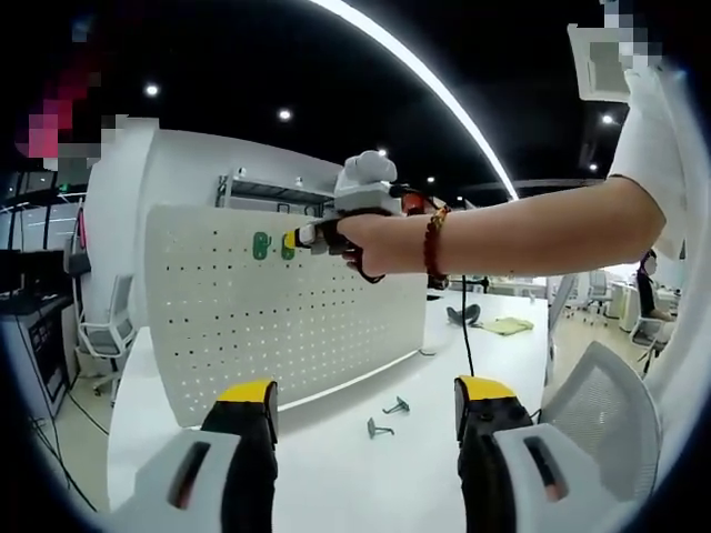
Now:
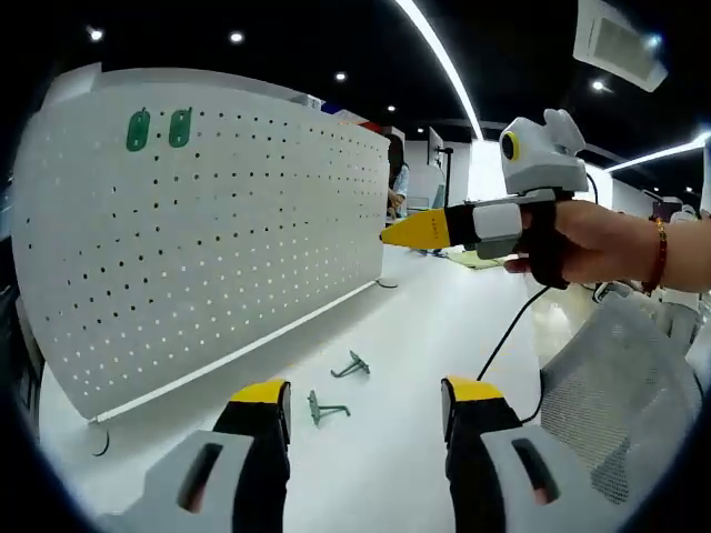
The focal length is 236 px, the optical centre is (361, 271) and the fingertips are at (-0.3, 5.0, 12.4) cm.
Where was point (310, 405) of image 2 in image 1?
[368, 427]
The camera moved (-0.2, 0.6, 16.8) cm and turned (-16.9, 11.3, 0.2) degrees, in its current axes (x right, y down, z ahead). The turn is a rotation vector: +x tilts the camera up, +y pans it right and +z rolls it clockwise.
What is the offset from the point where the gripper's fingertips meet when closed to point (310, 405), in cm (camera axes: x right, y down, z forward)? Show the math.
Match in image 1: (368, 427)
Lens distortion: too large to triangulate
Depth by eye: about 23.3 cm
Right of the camera: about -5.9 cm
Down from the camera: about 15.3 cm
Offset = (right, down, depth) - fingertips = (-5.9, 15.3, 23.3) - (-0.3, 5.0, 12.4) = (-5.6, 10.3, 10.9) cm
Between the fingers? no
